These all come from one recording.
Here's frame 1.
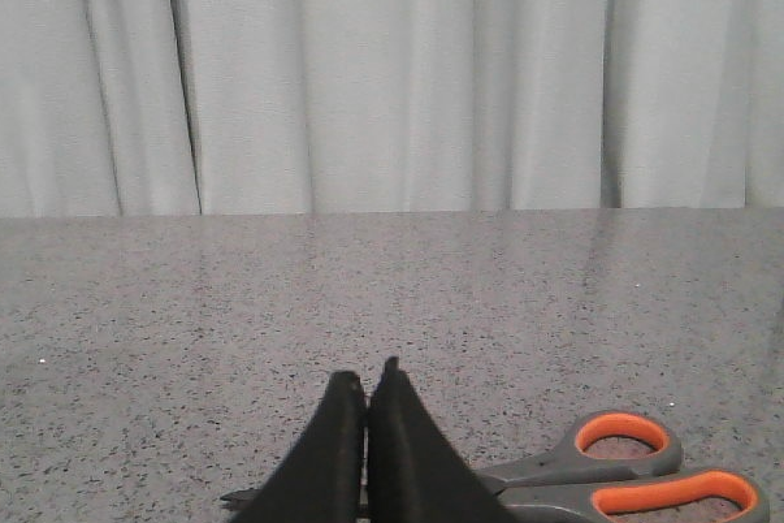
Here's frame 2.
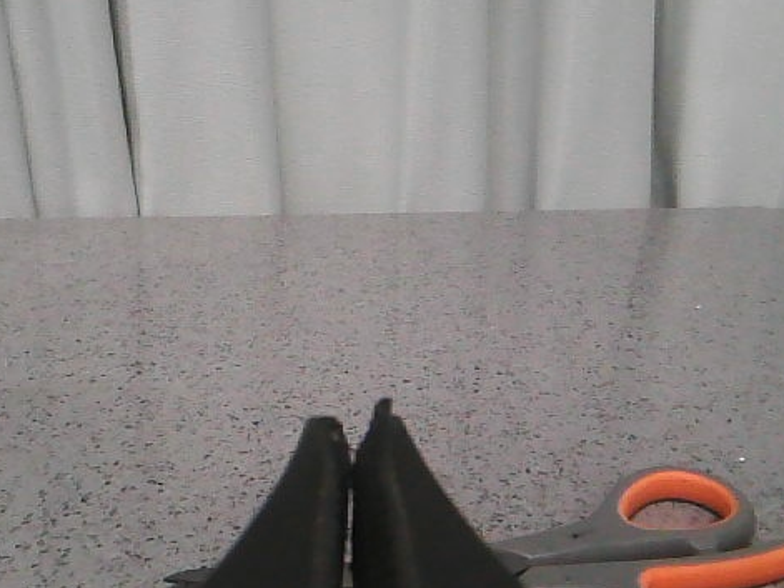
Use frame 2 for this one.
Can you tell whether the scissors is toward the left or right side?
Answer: Right
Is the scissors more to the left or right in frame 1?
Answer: Right
